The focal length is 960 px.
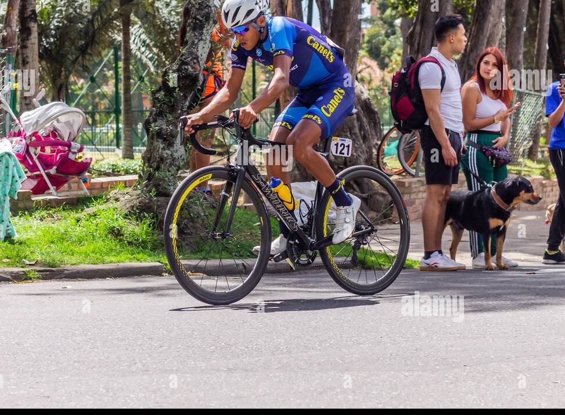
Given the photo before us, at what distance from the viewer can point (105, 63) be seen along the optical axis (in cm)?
2539

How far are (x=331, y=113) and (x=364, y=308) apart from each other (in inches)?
52.3

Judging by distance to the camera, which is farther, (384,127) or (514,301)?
(384,127)

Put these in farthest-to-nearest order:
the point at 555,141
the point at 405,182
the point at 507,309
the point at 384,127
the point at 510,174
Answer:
the point at 384,127 > the point at 510,174 > the point at 405,182 > the point at 555,141 > the point at 507,309

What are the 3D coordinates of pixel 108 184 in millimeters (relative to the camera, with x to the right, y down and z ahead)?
(-2049, -276, 11196)

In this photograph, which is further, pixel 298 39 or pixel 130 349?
pixel 298 39

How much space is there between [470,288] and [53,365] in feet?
12.5

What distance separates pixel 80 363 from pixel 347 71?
2.99 metres

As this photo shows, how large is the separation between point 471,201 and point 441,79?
3.90ft

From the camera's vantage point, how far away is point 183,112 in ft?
30.0

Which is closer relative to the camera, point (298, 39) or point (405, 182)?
point (298, 39)

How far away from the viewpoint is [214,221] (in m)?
6.09

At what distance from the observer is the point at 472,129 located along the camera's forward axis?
878 centimetres

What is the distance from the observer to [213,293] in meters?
6.06

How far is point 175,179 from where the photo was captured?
9.19 metres

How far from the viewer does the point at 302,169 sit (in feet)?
40.2

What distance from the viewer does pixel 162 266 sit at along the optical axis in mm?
8136

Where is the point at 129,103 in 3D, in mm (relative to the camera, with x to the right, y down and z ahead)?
(-4360, -2964, 27031)

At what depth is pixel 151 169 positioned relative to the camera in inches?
362

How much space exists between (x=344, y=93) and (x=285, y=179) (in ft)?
2.41

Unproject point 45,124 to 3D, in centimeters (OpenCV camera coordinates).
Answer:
(-263, -92, 1053)

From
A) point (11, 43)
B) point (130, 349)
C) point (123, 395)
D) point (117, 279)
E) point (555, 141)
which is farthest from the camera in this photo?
point (11, 43)

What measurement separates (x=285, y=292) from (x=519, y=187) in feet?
8.41
